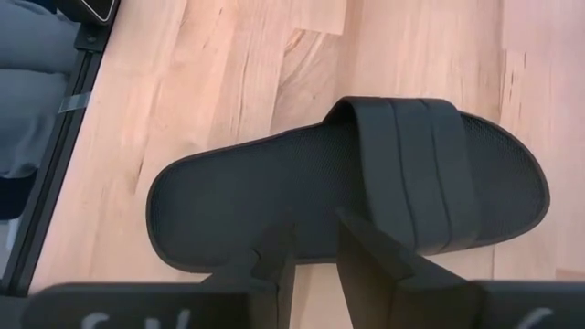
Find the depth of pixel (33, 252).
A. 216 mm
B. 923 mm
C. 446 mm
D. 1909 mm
A.
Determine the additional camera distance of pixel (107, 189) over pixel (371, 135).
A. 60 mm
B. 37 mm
A.
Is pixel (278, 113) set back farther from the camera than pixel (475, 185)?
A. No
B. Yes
B.
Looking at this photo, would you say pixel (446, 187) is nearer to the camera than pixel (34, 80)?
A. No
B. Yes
B.
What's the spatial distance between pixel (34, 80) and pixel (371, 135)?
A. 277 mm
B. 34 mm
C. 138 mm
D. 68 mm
A.
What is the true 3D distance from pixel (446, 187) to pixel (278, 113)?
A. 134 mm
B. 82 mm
A.
